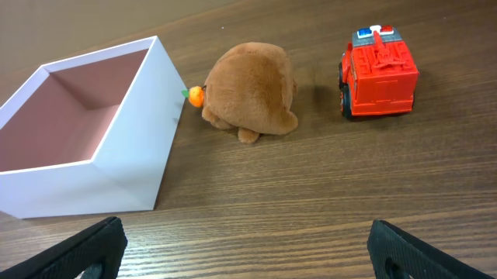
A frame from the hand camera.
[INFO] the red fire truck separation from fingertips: 17.9 cm
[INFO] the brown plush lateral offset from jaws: 0.5 cm right
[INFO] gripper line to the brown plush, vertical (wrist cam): 1.3 cm up
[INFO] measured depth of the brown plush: 23.6 cm
